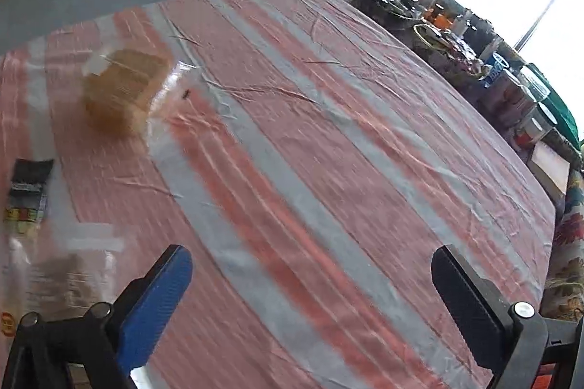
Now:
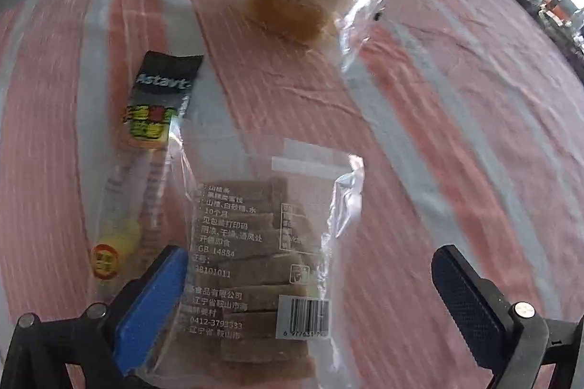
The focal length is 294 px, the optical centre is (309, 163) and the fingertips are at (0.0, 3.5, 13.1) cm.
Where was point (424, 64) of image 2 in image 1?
[239, 126]
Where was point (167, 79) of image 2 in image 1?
[28, 184]
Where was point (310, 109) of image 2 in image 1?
[128, 194]
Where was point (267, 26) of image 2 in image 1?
[95, 125]
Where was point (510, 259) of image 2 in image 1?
[335, 295]
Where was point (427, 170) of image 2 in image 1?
[231, 229]
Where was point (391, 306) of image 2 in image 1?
[206, 349]
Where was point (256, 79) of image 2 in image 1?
[89, 174]
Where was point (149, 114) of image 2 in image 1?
[19, 215]
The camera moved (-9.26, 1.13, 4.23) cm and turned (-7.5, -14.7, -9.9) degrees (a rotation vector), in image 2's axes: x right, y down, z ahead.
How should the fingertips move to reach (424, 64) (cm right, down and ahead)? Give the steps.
In image 1: (239, 126)
Lens distortion: too large to triangulate
Estimated depth ≈ 24.8 cm
Right of the camera ≈ 10.7 cm
Down from the camera ≈ -9.2 cm
From the fingertips = (right, down, depth) - fingertips = (10.7, -9.2, 24.8) - (0.0, 3.5, 13.1) = (10.7, -12.7, 11.7) cm
Between the fingers? no
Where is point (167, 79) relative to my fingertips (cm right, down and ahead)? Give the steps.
In image 1: (28, 184)
Lens distortion: large, but it has little effect on this depth
Corrected for the turn = (28, 184) rotated by (7.5, 14.7, 9.9) degrees = (148, 110)
Parallax in y = 110 - 79 = 31 px
Pixels from centre = 110 - 163 = -53 px
Depth = (focal length * move down - pixels from centre * move ahead) / parallax = (294 * 1.13 - (-53) * 4.23) / 31 = (332.22 - (-224.19)) / 31 = 556.41 / 31 = 17.9 cm
Right of the camera ≈ -9.7 cm
Down from the camera ≈ -5.8 cm
From the fingertips = (right, down, depth) - fingertips = (-9.7, -5.8, 17.9) - (0.0, 3.5, 13.1) = (-9.7, -9.3, 4.8) cm
Between the fingers? no
